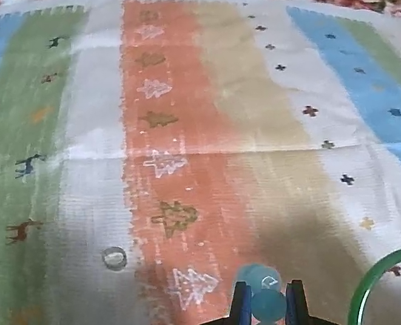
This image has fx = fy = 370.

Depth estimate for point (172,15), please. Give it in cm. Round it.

61 cm

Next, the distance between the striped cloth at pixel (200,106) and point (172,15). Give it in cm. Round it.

25 cm

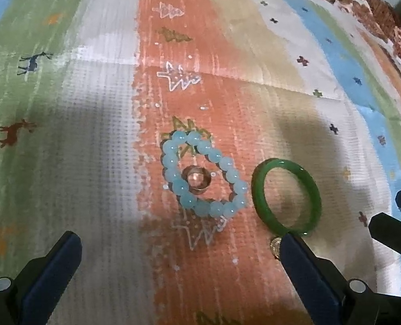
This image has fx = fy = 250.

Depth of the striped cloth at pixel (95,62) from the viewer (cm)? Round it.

20 cm

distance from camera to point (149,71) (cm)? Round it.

22 cm

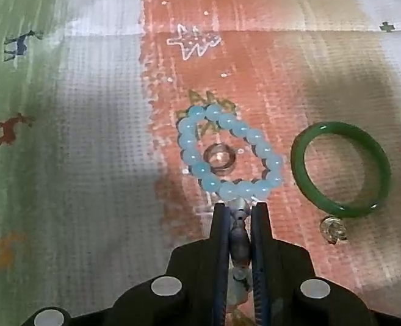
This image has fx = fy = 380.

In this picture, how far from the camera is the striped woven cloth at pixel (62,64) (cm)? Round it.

26 cm

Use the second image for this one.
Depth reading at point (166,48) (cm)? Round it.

24 cm

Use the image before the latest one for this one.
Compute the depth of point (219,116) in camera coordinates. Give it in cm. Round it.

22 cm

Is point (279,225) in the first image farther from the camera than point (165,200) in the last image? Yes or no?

yes

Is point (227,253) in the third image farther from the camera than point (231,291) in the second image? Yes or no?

no

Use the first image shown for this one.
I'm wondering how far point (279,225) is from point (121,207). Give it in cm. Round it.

15 cm

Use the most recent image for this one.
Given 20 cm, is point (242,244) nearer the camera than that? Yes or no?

yes

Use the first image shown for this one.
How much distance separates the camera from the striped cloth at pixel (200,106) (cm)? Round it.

45 cm

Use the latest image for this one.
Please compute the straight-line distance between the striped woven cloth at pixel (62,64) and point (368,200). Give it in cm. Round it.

24 cm

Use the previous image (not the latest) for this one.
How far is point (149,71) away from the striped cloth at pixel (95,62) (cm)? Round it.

5 cm

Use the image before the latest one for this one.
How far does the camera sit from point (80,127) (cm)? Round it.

17 cm

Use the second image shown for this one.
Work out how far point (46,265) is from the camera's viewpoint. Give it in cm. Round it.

7 cm

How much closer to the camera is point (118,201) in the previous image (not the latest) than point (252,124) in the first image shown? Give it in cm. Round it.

28 cm

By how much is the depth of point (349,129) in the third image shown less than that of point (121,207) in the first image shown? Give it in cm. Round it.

8 cm

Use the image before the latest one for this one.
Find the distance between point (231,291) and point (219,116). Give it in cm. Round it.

14 cm

